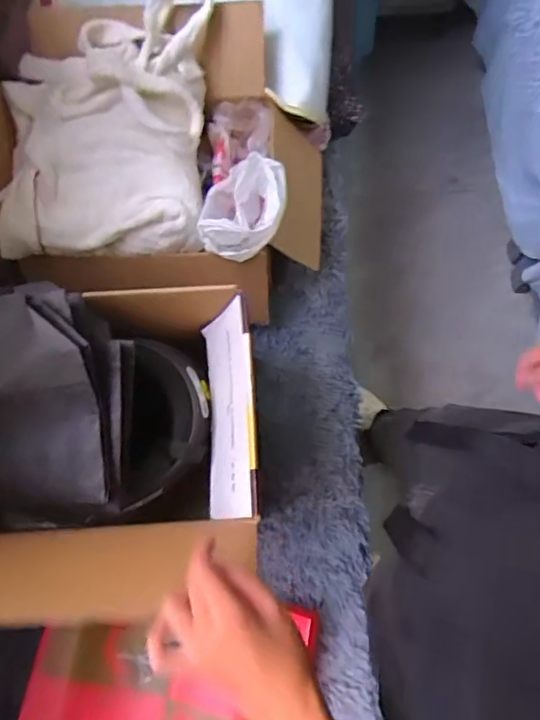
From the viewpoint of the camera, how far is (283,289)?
0.928 meters

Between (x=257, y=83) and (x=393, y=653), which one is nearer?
(x=393, y=653)

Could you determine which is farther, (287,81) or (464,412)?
(287,81)

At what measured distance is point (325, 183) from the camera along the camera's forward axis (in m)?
1.021

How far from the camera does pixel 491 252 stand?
5.191 feet

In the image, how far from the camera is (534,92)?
4.290ft

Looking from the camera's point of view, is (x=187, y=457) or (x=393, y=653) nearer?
(x=393, y=653)

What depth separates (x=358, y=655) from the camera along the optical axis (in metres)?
0.768

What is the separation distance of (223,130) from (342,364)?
42.7 centimetres

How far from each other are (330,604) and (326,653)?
65 mm

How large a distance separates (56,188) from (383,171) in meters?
1.095

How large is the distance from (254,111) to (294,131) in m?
0.079

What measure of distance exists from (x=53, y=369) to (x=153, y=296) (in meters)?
0.150

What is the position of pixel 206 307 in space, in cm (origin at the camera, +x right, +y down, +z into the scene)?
(-8.3, -6.8, 67.5)

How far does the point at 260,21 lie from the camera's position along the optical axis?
833 millimetres

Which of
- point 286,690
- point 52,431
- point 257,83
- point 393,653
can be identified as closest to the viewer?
point 286,690

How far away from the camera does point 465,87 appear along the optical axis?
1.598 metres

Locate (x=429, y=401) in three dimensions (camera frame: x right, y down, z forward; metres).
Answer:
(0.447, 0.115, 1.482)

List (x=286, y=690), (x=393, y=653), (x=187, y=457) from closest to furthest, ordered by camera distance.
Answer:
(x=286, y=690) → (x=393, y=653) → (x=187, y=457)

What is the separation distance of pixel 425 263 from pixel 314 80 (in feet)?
2.673

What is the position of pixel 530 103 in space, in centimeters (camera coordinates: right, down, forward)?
(65.6, -64.6, 131.8)

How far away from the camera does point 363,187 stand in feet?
5.102

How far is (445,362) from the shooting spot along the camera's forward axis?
151.3cm
